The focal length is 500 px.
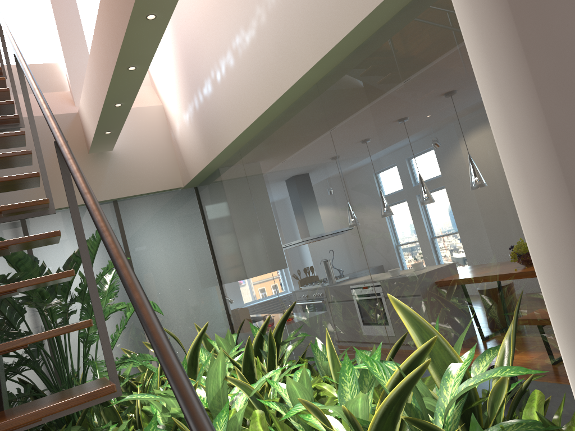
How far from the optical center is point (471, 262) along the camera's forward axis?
2.06 m

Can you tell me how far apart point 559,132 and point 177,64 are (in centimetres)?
397

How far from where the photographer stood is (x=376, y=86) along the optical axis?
2349 mm

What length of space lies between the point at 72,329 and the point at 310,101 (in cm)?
190

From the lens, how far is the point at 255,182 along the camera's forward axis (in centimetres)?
369

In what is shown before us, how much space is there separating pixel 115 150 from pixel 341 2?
2916mm

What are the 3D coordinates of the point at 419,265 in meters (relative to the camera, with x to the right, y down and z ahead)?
(0.62, 0.23, 2.33)

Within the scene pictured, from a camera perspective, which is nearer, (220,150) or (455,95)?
(455,95)

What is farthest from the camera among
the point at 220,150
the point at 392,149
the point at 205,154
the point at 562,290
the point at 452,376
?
the point at 205,154

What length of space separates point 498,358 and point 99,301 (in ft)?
4.30

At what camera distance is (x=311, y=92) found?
282 centimetres

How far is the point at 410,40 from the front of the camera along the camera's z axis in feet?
6.93

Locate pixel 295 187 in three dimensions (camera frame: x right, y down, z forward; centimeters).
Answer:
(5, -18, 319)

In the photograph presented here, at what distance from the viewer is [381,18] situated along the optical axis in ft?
7.10

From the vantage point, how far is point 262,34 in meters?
2.88

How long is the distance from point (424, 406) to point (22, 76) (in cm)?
202

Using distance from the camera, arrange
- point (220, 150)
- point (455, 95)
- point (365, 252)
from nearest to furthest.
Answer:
point (455, 95)
point (365, 252)
point (220, 150)

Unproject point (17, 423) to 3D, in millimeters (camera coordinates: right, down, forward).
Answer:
(-610, 470, 1125)

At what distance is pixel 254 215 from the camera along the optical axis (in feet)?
12.5

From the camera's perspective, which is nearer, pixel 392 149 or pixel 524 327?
pixel 524 327

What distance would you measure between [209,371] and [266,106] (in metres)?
1.58

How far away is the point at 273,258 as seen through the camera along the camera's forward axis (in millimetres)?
3665

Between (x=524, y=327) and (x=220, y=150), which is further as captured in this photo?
(x=220, y=150)
